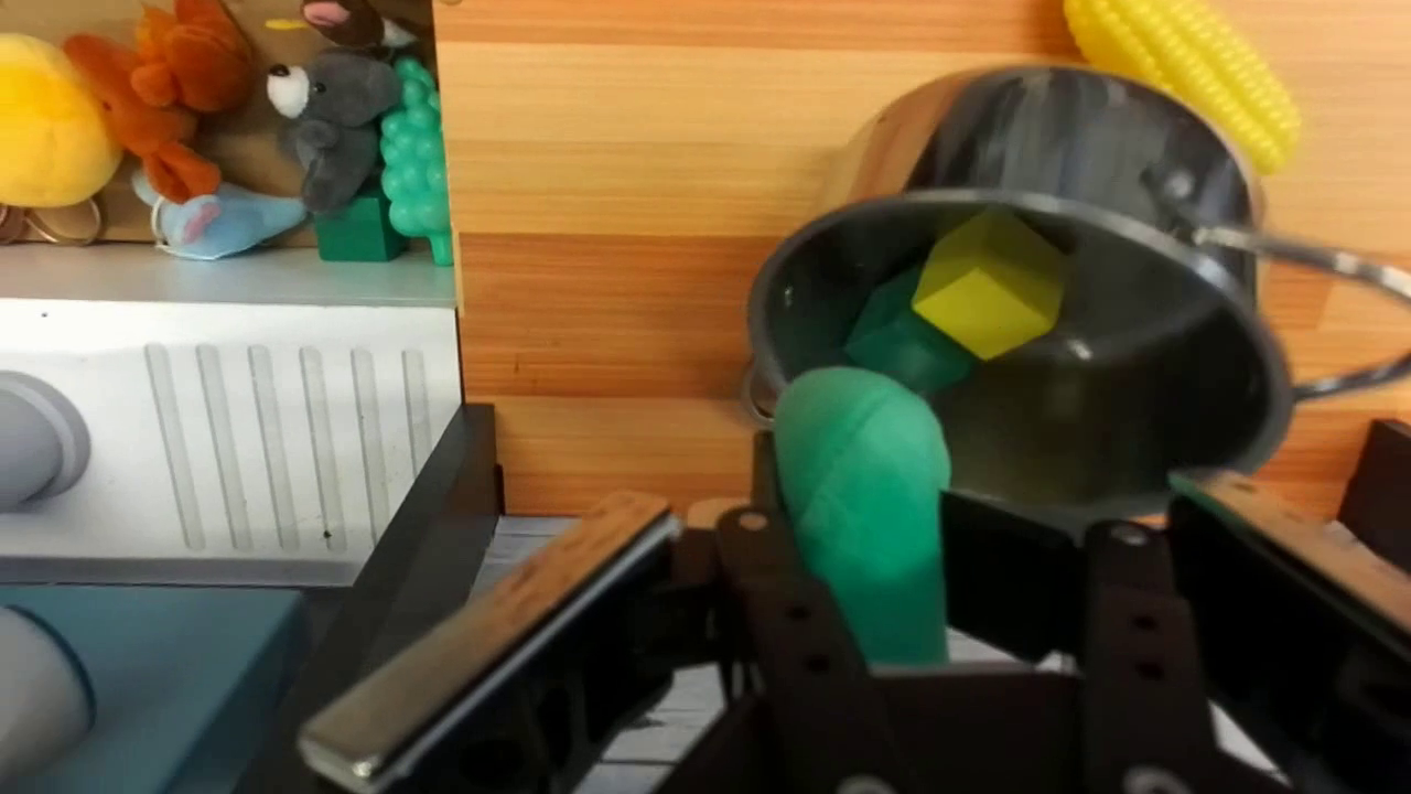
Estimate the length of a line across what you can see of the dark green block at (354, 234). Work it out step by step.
Real size ≈ 3.5 cm
Edges: (318, 251), (388, 220)
Size in pixels = √((388 − 318)² + (251 − 220)²) = 77 px
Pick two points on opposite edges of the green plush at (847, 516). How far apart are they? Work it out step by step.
Real size ≈ 2.6 cm
Edges: (789, 516), (938, 516)
Size in pixels = 938 − 789 = 149 px
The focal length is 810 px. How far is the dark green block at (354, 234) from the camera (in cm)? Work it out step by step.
Depth = focal length × real size / size in pixels = 810 × 3.5 / 77 = 36.8 cm
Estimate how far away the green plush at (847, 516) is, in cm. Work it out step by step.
Depth = focal length × real size / size in pixels = 810 × 2.6 / 149 = 14.1 cm
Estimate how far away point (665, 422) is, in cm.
30.8
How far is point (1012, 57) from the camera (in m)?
0.26
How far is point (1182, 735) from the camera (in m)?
0.07
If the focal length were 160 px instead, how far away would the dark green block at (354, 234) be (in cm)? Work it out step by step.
Depth = focal length × real size / size in pixels = 160 × 3.5 / 77 = 7.3 cm
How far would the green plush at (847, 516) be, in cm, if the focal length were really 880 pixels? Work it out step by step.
Depth = focal length × real size / size in pixels = 880 × 2.6 / 149 = 15.4 cm
